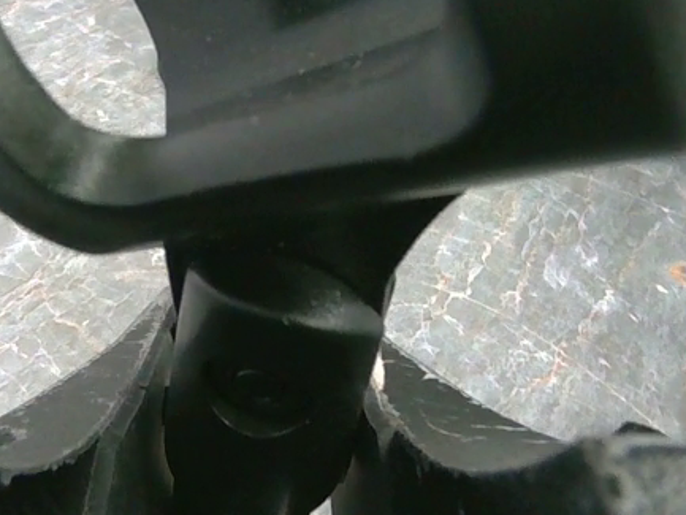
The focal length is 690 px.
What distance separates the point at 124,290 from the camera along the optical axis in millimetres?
293

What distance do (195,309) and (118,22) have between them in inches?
15.96

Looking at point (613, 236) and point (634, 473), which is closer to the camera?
point (634, 473)

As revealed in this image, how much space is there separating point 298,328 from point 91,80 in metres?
0.352

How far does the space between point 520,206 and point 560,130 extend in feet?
1.158

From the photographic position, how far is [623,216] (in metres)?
0.416

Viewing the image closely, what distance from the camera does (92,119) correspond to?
36.2cm

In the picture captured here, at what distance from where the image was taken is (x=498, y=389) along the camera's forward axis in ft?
1.013

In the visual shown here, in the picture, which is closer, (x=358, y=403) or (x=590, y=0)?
(x=590, y=0)

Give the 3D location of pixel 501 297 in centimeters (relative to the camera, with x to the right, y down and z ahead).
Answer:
(7.6, 1.9, 34.7)

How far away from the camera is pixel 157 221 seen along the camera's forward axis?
0.076 meters

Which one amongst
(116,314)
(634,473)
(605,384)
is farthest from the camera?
(605,384)

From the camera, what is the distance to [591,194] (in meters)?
0.424

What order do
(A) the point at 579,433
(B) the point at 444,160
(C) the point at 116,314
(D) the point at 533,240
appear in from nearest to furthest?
(B) the point at 444,160, (C) the point at 116,314, (A) the point at 579,433, (D) the point at 533,240

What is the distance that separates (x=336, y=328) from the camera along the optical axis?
0.085 m

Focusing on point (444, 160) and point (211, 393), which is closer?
point (444, 160)

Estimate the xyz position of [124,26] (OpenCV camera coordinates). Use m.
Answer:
(-0.144, -0.153, 0.430)

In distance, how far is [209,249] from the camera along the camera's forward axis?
84 mm

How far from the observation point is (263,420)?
81 mm

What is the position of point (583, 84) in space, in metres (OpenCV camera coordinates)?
(0.018, -0.013, 0.054)

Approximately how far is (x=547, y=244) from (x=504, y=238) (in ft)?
0.079

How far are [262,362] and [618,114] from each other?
0.050 m
